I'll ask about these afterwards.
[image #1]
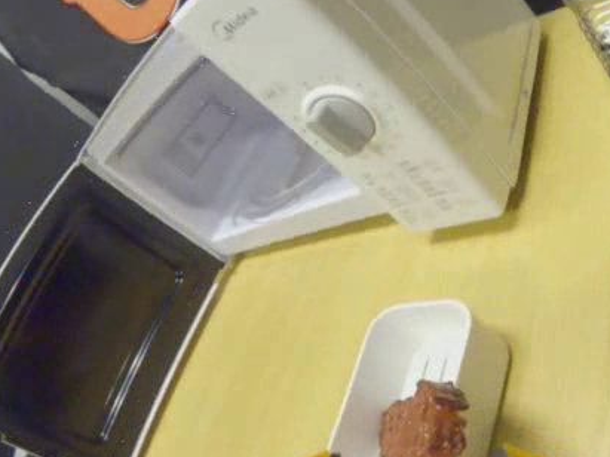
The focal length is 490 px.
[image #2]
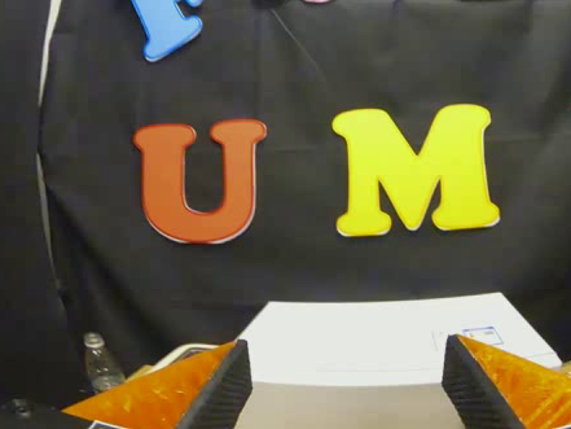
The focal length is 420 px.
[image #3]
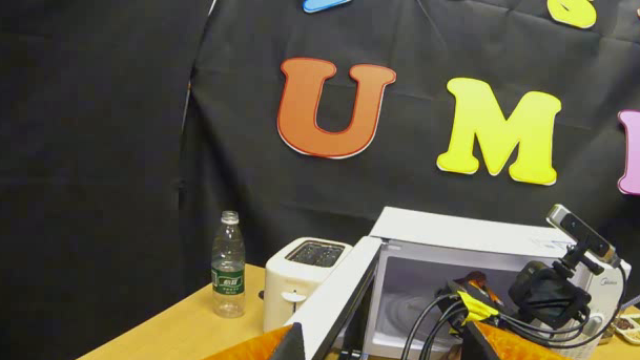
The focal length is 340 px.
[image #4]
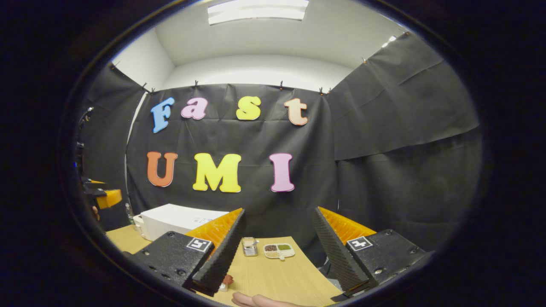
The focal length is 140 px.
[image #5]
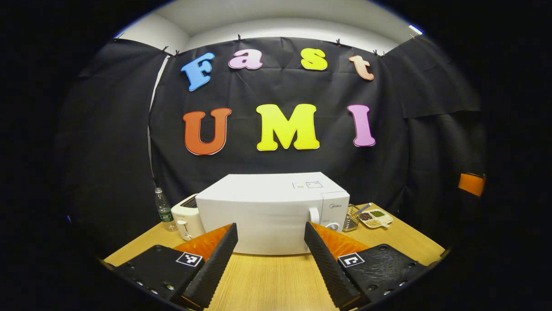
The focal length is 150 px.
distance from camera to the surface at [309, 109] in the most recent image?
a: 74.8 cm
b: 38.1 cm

a: 74.8 cm

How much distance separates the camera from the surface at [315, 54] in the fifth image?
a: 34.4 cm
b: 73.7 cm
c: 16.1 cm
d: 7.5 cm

b: 73.7 cm

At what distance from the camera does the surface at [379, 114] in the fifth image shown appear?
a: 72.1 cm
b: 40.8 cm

a: 72.1 cm

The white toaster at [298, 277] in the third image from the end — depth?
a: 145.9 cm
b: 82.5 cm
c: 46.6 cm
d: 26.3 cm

c: 46.6 cm

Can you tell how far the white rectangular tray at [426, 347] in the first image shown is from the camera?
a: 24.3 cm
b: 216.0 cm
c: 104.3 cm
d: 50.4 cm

a: 24.3 cm

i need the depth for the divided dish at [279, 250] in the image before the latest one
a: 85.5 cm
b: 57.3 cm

b: 57.3 cm

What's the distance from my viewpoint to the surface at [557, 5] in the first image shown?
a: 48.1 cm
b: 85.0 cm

a: 48.1 cm

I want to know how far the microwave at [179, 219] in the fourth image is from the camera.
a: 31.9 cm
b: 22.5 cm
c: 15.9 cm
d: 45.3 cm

d: 45.3 cm

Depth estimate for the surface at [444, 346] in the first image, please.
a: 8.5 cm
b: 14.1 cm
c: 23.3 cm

c: 23.3 cm

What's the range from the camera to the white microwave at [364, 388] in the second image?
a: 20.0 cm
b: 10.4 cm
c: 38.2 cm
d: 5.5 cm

c: 38.2 cm

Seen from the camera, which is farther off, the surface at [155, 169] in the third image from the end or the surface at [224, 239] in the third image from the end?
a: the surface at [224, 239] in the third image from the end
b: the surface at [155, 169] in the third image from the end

b: the surface at [155, 169] in the third image from the end

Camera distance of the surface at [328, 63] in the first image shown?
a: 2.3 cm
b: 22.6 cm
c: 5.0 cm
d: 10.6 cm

b: 22.6 cm

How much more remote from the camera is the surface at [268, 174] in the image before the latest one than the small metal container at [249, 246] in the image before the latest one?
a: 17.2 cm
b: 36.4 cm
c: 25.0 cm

b: 36.4 cm

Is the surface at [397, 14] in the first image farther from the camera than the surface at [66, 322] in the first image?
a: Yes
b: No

b: No

